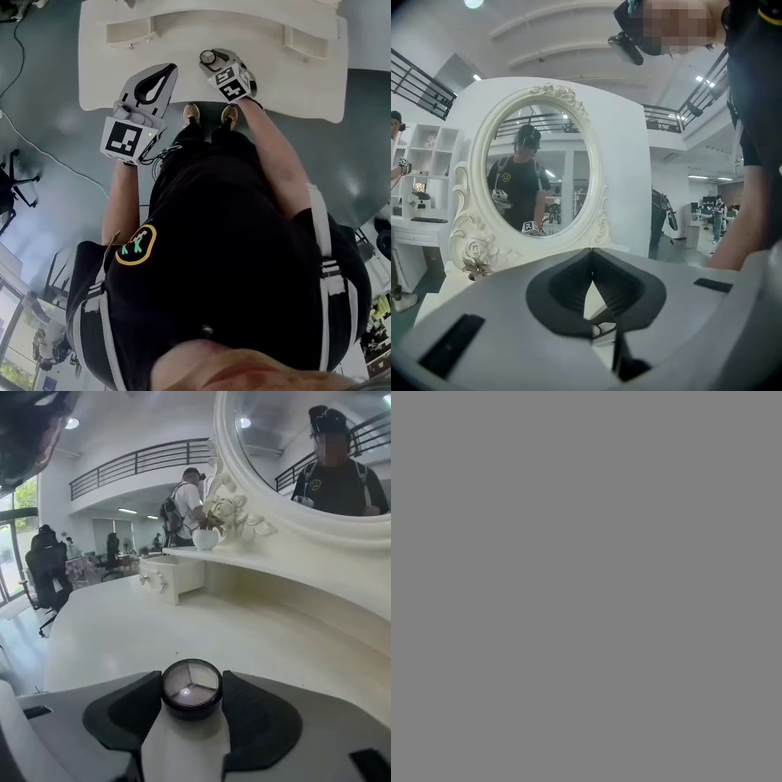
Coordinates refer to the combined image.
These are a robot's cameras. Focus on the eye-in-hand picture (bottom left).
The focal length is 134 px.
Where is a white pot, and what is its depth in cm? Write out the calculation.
Pixel: (206, 538)
Edges: (192, 540), (217, 540)
Apparent size = 217 - 192 = 25 px
Actual size ~ 5.6 cm
Distance from the camera = focal length * actual size / apparent size = 134 * 5.6 / 25 = 30.0 cm
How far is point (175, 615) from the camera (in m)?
0.22
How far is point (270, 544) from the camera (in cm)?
24.7
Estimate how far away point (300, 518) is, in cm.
17.8
